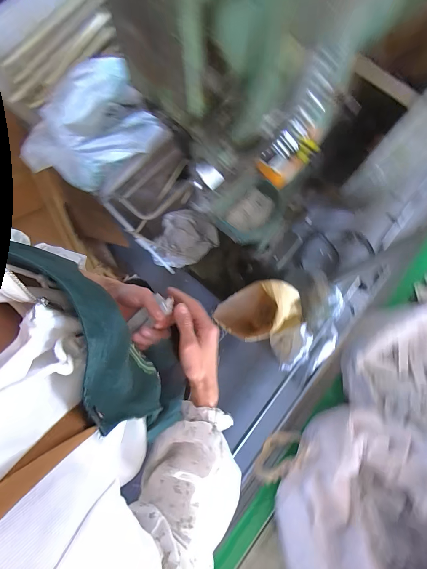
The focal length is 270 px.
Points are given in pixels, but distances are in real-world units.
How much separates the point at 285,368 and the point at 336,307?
38.2 cm

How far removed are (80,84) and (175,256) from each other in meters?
0.790

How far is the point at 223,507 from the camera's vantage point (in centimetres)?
33.2

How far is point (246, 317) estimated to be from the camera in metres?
1.265

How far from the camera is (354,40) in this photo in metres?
0.390

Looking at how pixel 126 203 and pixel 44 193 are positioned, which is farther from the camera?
pixel 44 193

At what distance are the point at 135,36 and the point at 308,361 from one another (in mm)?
1303

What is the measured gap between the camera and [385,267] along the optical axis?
1219mm

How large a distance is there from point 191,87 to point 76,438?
0.275m

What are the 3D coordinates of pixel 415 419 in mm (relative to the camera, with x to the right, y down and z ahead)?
(372, 249, 489)

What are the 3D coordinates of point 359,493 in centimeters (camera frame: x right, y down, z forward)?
(26.3, 37.7, 47.9)

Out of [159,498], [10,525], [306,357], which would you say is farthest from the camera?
[306,357]

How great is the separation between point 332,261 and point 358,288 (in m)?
0.262

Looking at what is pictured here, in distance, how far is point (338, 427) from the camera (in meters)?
0.463

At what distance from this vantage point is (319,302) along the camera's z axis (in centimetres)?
134.0

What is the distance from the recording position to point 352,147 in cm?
82.8

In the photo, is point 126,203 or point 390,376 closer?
point 390,376

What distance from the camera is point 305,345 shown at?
1.208 m

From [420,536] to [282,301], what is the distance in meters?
0.754

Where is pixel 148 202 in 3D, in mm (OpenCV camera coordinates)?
(-363, -456, 1473)

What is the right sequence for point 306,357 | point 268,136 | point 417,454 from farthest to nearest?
point 306,357
point 417,454
point 268,136

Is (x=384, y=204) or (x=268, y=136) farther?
(x=384, y=204)

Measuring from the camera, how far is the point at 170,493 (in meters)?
0.321
